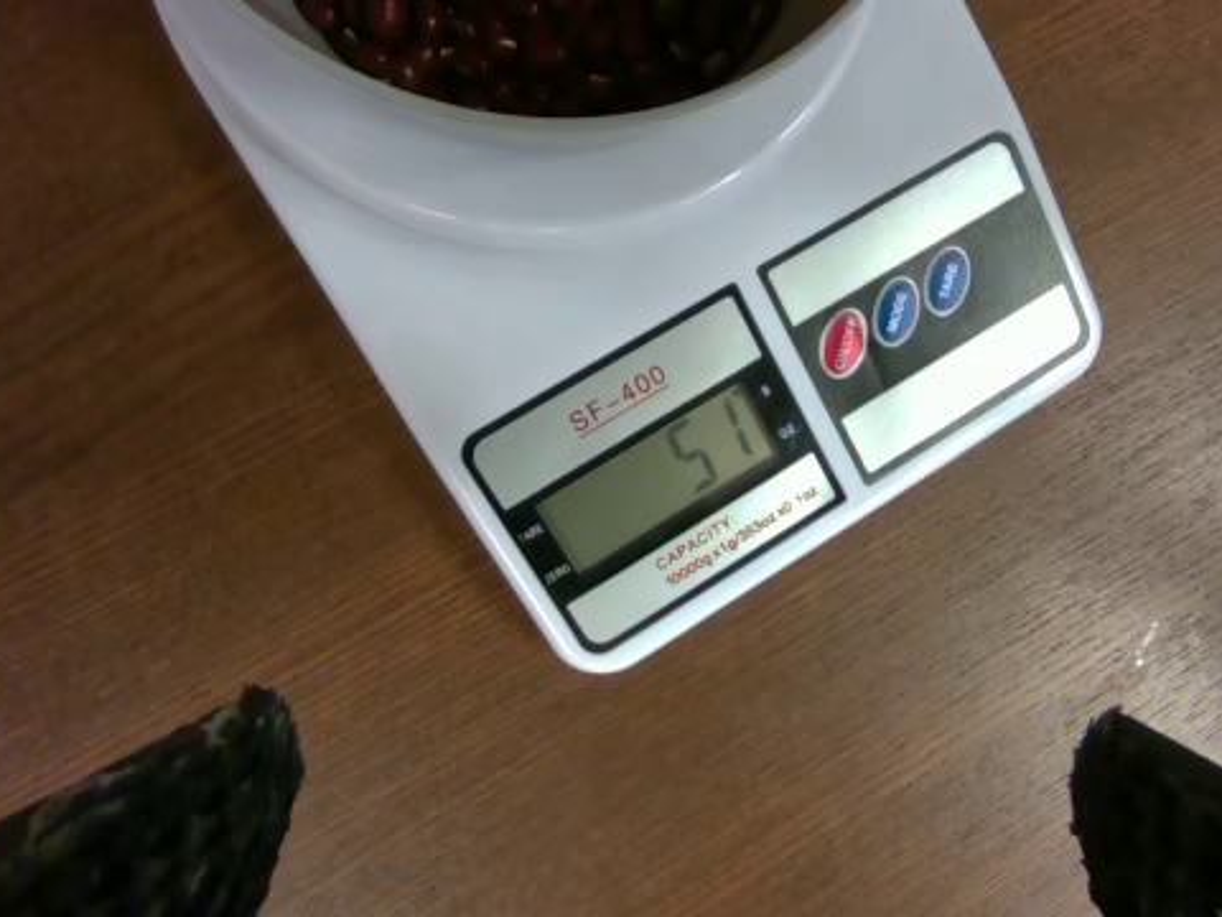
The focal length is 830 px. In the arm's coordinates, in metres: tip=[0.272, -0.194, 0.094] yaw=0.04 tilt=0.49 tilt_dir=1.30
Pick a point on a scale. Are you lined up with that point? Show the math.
Scale: at (647, 304)
Going straight down, the gripper lands at: (634, 617)
Error right in the image ≈ 0.002 m
Error up in the image ≈ 0.067 m
Image right, in the arm's axes = (cos(yaw), sin(yaw)) = (cos(0.04), sin(0.04)) = (0.999, 0.040)
Image up, in the arm's axes = (-sin(yaw), cos(yaw)) = (-0.040, 0.999)
Move = error right · image right + error up · image up = 0.002 · (0.999, 0.040) + 0.067 · (-0.040, 0.999) = (-0.001, 0.067) m
New position = tip + move = (0.272, -0.194) + (-0.001, 0.067) = (0.271, -0.127) m
Distance to move = √((-0.001)² + 0.067²) = 0.067 m
Lined up (within 0.02 m)? 0.067 ≥ 0.02, so no
